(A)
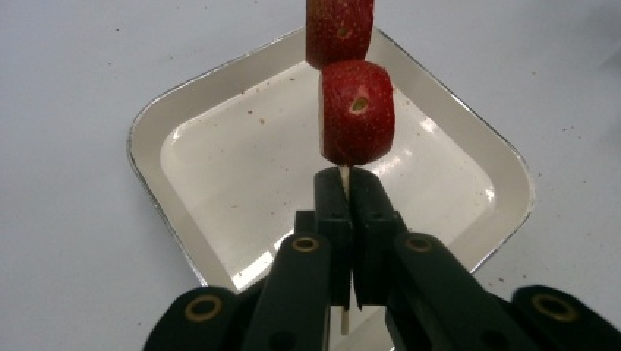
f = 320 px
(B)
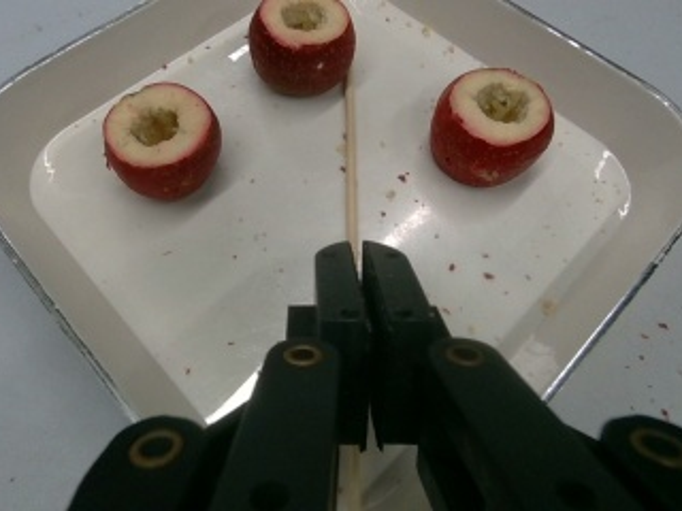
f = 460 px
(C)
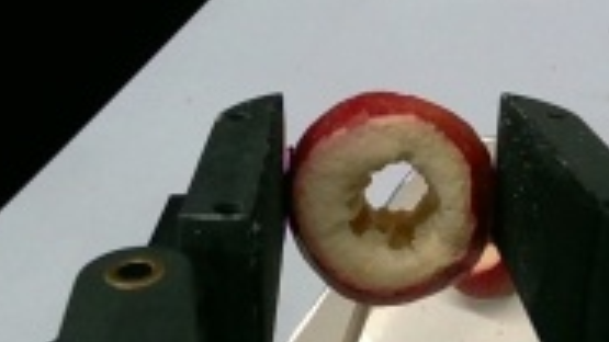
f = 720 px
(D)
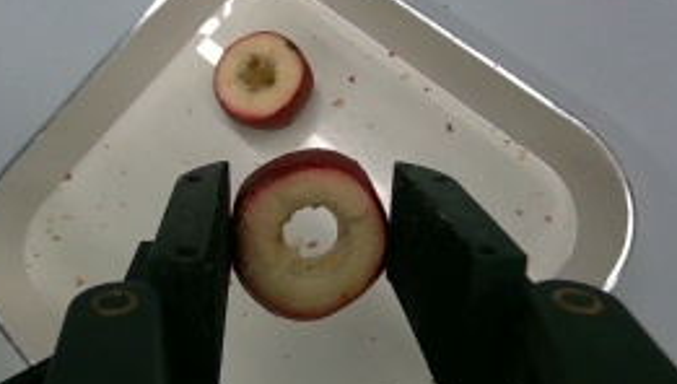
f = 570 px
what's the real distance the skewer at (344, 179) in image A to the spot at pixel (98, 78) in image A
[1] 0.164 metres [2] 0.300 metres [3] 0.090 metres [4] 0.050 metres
1
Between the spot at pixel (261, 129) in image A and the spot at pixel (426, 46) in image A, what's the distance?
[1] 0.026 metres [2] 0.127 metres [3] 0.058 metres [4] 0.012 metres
2
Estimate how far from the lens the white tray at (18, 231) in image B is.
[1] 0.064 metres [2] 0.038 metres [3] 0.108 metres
3
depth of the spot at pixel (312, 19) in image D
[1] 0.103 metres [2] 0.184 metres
2
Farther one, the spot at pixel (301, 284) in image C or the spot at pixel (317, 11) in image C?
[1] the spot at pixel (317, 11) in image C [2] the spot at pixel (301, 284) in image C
1
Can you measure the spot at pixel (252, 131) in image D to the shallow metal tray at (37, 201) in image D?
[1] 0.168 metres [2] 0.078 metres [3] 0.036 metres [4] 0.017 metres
2
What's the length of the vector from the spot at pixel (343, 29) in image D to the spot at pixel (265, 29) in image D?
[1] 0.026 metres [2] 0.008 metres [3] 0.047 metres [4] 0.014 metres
1
